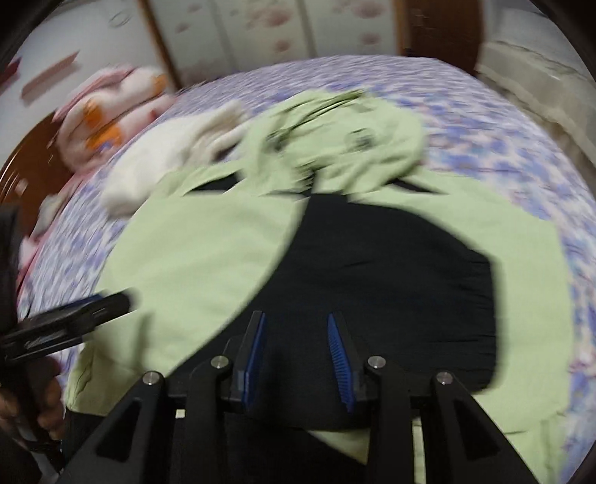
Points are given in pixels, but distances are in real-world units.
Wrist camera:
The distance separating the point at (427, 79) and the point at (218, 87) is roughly 0.987 metres.
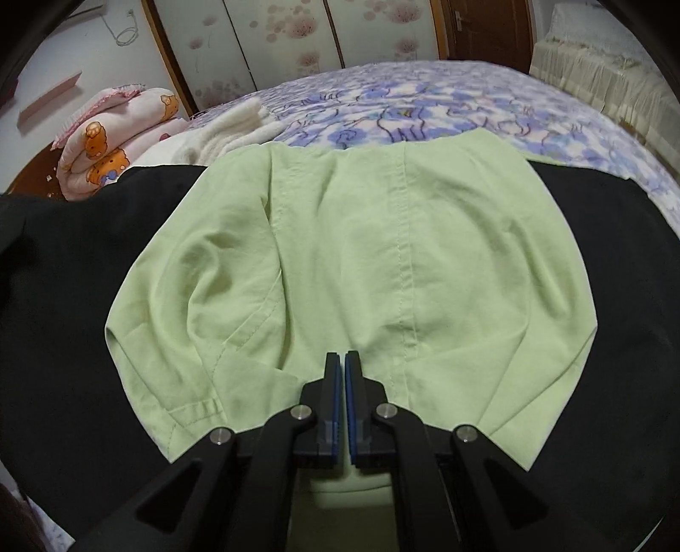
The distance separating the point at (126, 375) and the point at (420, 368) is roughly 0.156 metres.
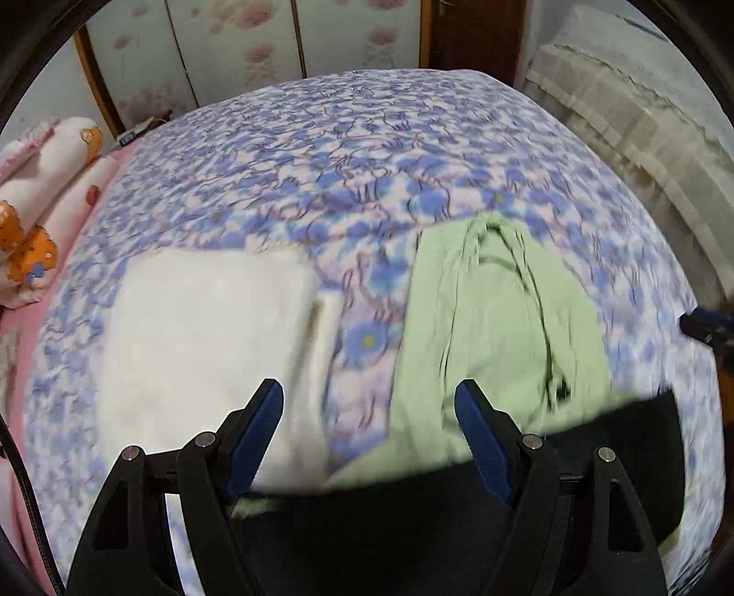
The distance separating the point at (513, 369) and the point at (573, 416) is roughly 0.081 metres.
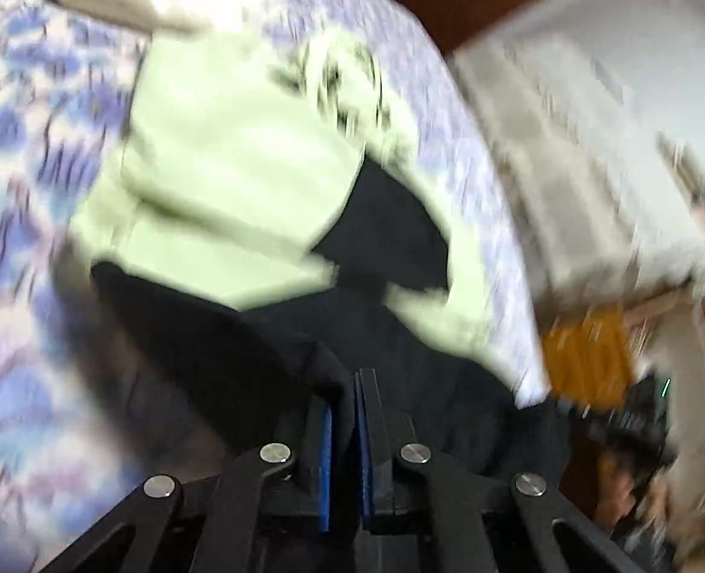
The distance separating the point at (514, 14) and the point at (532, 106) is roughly 1.695 metres.
